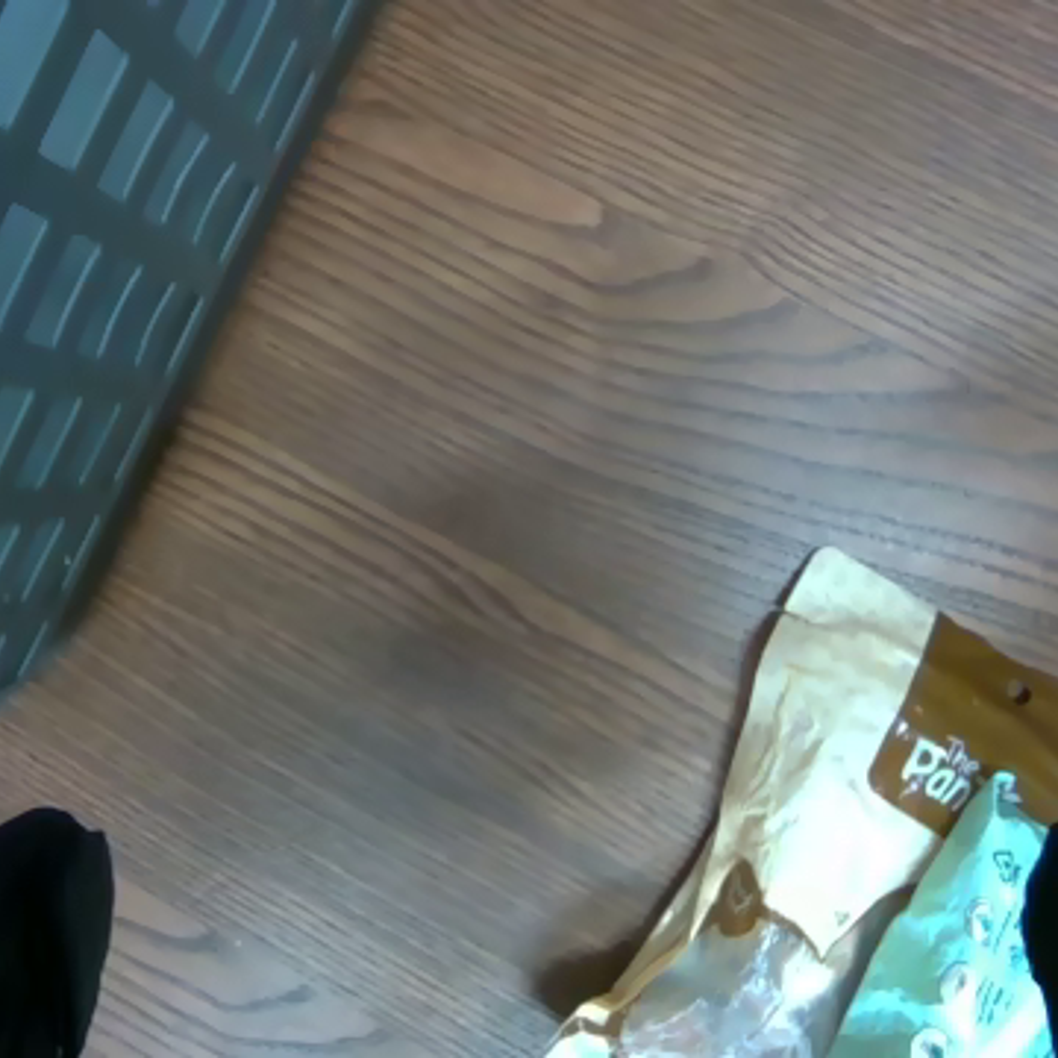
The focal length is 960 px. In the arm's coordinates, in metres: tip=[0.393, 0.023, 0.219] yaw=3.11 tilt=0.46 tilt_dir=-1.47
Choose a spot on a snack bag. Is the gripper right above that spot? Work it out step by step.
Snack bag: at (894, 709)
Going straight down, the gripper lands at: (593, 634)
Error right in the image ~ 0.092 m
Error up in the image ~ -0.018 m
Image right, in the arm's axes = (cos(yaw), sin(yaw)) = (cos(3.11), sin(3.11)) = (-1.000, 0.032)
Image up, in the arm's axes = (-sin(yaw), cos(yaw)) = (-0.032, -1.000)
Move = error right * image right + error up * image up = 0.092 * (-1.000, 0.032) + (-0.018) * (-0.032, -1.000) = (-0.091, 0.021) m
New position = tip + move = (0.393, 0.023) + (-0.091, 0.021) = (0.302, 0.044) m
Length of the move = sqrt((-0.091)**2 + 0.021**2) = 0.093 m
Lined up (within 0.02 m)? 0.093 >= 0.02, so no
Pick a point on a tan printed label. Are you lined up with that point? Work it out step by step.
Tan printed label: at (994, 718)
Going straight down, the gripper lands at: (593, 634)
Error right in the image ~ 0.125 m
Error up in the image ~ -0.022 m
Image right, in the arm's axes = (cos(yaw), sin(yaw)) = (cos(3.11), sin(3.11)) = (-1.000, 0.032)
Image up, in the arm's axes = (-sin(yaw), cos(yaw)) = (-0.032, -1.000)
Move = error right * image right + error up * image up = 0.125 * (-1.000, 0.032) + (-0.022) * (-0.032, -1.000) = (-0.124, 0.026) m
New position = tip + move = (0.393, 0.023) + (-0.124, 0.026) = (0.269, 0.049) m
Length of the move = sqrt((-0.124)**2 + 0.026**2) = 0.127 m
Lined up (within 0.02 m)? 0.127 >= 0.02, so no
